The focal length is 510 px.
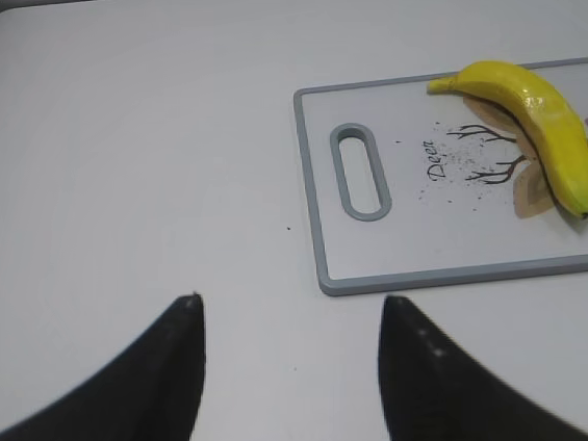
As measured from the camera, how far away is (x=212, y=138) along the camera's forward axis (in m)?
0.478

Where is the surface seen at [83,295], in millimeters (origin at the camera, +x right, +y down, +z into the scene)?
(-158, 56, 384)

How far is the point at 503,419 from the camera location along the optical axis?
0.073 metres

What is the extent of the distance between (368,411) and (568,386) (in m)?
0.127

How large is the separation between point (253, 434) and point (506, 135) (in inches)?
12.73

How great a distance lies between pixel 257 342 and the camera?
1.170 ft

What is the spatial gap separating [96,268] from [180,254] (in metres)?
0.066

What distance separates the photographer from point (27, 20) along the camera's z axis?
2.035 feet

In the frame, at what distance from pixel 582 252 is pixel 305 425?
23.6 cm

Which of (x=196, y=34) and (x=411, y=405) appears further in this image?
(x=196, y=34)

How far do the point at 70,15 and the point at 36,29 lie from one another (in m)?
0.044

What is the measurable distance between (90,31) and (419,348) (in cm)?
62.0

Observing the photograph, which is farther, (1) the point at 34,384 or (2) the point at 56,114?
(2) the point at 56,114

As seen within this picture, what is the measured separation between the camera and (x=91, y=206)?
17.15 inches

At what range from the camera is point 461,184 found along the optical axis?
1.388 ft

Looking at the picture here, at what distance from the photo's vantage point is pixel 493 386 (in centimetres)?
8.3

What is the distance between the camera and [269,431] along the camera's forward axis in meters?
0.323

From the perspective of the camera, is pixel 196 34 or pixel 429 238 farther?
pixel 196 34

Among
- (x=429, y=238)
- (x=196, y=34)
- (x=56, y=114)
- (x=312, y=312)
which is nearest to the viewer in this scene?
(x=312, y=312)

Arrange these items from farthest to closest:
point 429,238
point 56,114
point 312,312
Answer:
point 56,114 → point 429,238 → point 312,312

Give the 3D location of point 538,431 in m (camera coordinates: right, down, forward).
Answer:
(0.032, 0.028, 0.070)

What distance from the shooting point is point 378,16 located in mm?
584

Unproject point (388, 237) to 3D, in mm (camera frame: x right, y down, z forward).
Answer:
(73, 13, 396)
